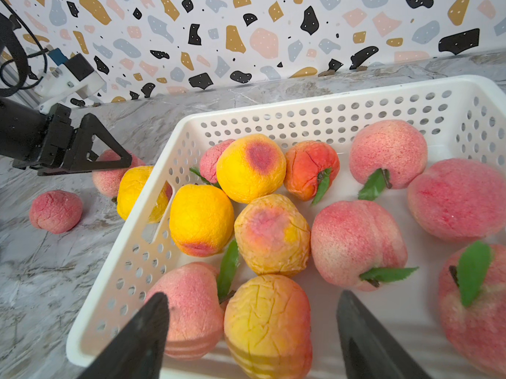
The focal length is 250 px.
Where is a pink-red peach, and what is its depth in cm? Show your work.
Location: (357, 242)
Opposite edges: (314, 260), (399, 230)
Size in the image = √((399 − 314)² + (260 − 230)²) = 90 px
Physical size ≈ 6.8 cm
Distance = focal length × physical size ÷ size in the image = 250 × 6.8 ÷ 90 = 18.9 cm
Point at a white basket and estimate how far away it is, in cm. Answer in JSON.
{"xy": [469, 121], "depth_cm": 25.0}
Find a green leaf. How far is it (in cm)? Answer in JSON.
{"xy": [477, 257], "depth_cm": 14.3}
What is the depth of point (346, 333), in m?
0.086
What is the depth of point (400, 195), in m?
0.266
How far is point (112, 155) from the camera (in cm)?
31.7
